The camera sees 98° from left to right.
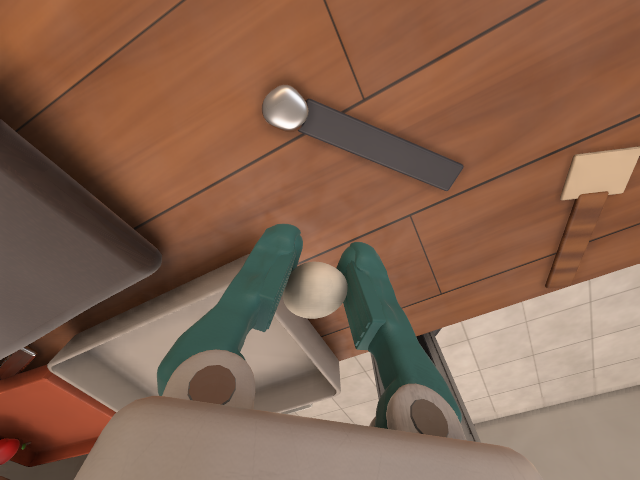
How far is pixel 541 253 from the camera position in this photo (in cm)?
31.2

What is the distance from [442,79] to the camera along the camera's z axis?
22.7 centimetres

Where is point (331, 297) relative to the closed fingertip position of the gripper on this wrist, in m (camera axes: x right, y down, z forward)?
(0.005, 0.015, -0.019)

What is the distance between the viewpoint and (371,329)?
0.091 metres

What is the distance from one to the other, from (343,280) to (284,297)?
1.01 inches

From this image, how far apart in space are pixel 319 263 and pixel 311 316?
0.020m

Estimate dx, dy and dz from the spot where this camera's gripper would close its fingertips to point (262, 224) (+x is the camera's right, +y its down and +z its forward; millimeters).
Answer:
(-60, -23, 172)

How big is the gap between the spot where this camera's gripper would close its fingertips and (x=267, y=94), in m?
0.166

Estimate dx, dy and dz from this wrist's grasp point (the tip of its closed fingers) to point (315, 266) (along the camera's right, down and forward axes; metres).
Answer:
(-0.001, 0.004, -0.016)

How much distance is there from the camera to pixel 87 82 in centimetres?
22.9

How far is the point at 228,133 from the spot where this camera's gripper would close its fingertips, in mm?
181

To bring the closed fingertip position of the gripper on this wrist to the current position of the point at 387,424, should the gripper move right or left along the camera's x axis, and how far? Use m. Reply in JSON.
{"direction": "right", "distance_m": 0.016}

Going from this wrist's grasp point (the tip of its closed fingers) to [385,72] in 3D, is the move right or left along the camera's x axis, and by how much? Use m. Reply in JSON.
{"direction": "right", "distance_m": 0.053}

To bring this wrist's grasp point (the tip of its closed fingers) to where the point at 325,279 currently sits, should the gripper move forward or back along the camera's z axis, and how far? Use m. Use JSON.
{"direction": "back", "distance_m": 0.019}

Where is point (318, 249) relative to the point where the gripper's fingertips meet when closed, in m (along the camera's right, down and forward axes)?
(-0.001, 0.004, 0.188)

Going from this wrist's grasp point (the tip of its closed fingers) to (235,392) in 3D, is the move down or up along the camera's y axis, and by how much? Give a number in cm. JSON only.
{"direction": "down", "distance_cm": 2.5}

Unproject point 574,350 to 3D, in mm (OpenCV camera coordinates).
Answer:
(1424, 618, 1570)

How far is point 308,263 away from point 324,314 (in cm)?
2.1

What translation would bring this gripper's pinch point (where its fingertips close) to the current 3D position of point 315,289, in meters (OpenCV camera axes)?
(-0.001, 0.012, -0.020)

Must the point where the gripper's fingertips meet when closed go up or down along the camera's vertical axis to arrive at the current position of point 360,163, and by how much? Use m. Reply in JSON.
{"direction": "up", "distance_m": 0.078}
